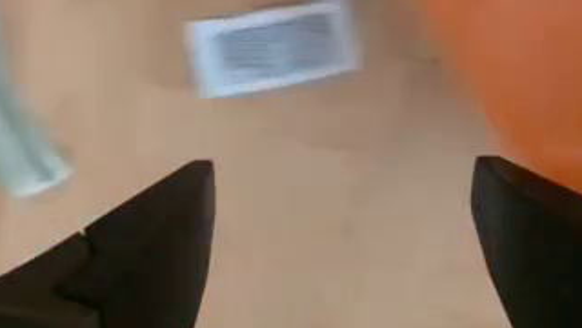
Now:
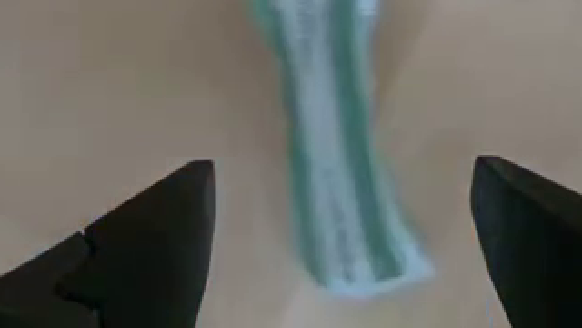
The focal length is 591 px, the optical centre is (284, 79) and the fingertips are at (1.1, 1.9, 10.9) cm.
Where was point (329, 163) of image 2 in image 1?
out of view
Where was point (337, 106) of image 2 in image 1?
out of view
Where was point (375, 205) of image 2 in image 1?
[28, 141]
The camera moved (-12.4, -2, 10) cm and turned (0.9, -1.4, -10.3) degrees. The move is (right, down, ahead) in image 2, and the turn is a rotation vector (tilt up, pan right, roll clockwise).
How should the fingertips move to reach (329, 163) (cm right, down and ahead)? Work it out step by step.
In image 1: out of view, so can't triangulate
Depth by eye ≈ 14.0 cm
Right of the camera = (x − centre x) × depth / focal length = (329 − 284) × 14.0 / 591 = 1.1 cm
Down from the camera = (y − centre y) × depth / focal length = (163 − 79) × 14.0 / 591 = 2.0 cm
From the fingertips = (right, down, depth) − fingertips = (1.1, 2.0, 14.0) − (1.1, 1.9, 10.9) = (0.0, 0.1, 3.1) cm
Between the fingers? no
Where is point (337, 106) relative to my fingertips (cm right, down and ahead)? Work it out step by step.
In image 1: out of view, so can't triangulate
Depth by eye ≈ 13.7 cm
Right of the camera = (x − centre x) × depth / focal length = (337 − 284) × 13.7 / 591 = 1.2 cm
Down from the camera = (y − centre y) × depth / focal length = (106 − 79) × 13.7 / 591 = 0.6 cm
From the fingertips = (right, down, depth) − fingertips = (1.2, 0.6, 13.7) − (1.1, 1.9, 10.9) = (0.1, -1.3, 2.8) cm
Between the fingers? no
